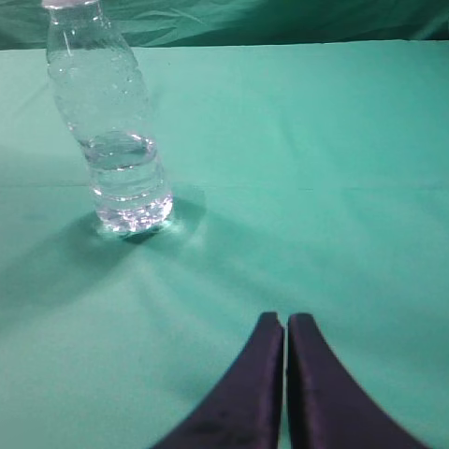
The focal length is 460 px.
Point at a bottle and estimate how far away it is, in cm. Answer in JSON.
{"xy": [99, 89], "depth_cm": 27.7}
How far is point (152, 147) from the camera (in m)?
0.321
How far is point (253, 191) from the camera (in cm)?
37.7
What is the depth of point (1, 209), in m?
0.382
